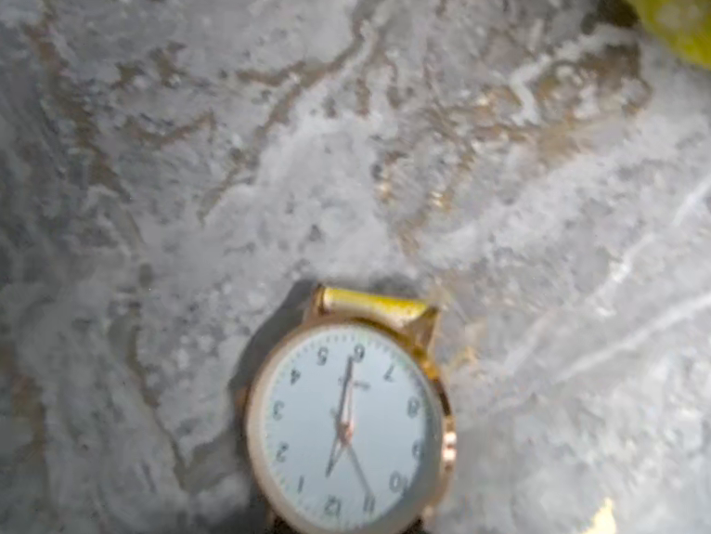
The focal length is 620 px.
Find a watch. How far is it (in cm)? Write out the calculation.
Pixel: (346, 401)
Edges: (244, 417), (452, 417)
Size in the image = 452 - 244 = 208 px
Physical size ≈ 2.9 cm
Distance = focal length * physical size / size in the image = 620 * 2.9 / 208 = 8.6 cm
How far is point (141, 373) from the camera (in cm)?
9.5
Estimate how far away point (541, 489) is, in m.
0.092
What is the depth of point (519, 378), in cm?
9.4
